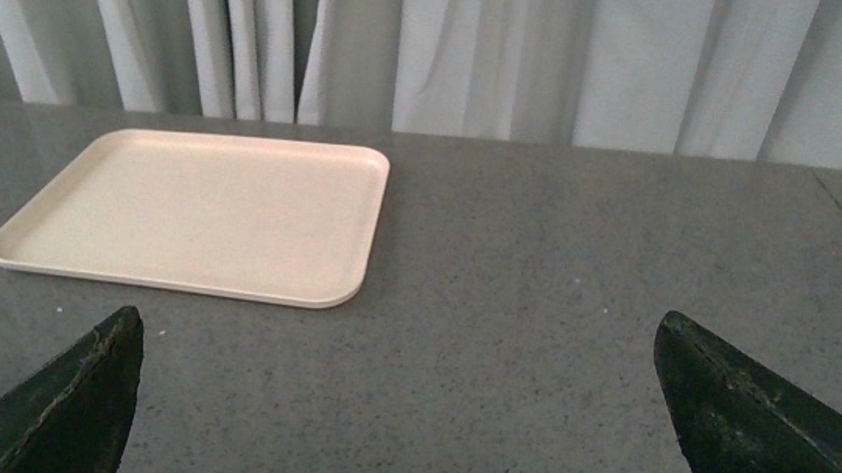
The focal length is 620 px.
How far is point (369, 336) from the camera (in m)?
0.427
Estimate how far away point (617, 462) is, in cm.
34.6
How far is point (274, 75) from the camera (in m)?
0.669
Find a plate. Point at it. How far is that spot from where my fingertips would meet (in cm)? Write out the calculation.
Where the fingertips would meet: pixel (397, 328), depth ≈ 10.0 cm
Plate: pixel (203, 212), depth ≈ 55.3 cm
Forward = object depth − fingertip depth = 55.3 − 10.0 = 45.3 cm
Right of the fingertips ≈ -13.8 cm
Down from the fingertips ≈ -0.2 cm
Straight-line distance = √(forward² + right² + down²) = √(45.3² + (-13.8)² + (-0.2)²) = 47.4 cm
